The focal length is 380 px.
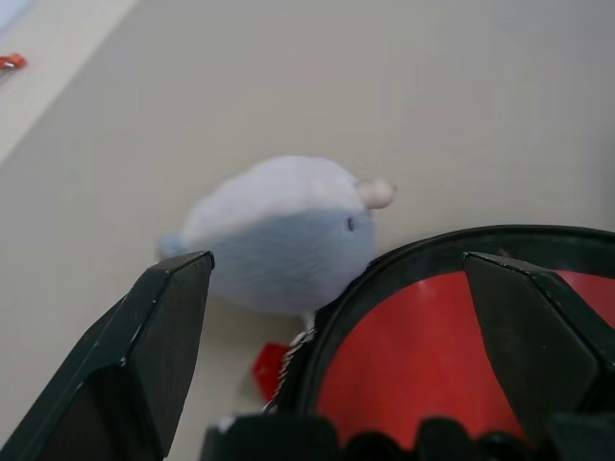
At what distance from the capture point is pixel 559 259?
0.508 ft

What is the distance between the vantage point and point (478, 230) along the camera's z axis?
165mm

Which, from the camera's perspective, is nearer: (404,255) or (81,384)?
(81,384)

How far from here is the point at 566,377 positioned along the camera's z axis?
0.065 m

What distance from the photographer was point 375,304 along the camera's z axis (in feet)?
0.547

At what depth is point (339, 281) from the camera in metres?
0.157

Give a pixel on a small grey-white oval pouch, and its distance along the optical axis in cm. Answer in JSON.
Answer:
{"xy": [283, 230], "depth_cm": 14.4}

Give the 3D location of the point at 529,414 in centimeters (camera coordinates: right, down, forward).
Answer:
(4.4, 3.6, 7.4)

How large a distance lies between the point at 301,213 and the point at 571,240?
4.41 inches

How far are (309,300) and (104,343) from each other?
0.104 m

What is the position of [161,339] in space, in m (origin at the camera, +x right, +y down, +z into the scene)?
(-0.026, 0.019, 0.068)

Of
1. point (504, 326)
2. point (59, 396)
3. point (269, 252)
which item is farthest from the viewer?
point (269, 252)

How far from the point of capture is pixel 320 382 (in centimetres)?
15.1

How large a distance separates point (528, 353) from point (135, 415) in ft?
0.242

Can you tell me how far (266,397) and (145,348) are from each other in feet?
0.359

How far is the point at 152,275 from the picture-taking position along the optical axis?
0.252 feet

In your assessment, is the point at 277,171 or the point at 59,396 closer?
the point at 59,396

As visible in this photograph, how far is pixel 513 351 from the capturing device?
0.080 m
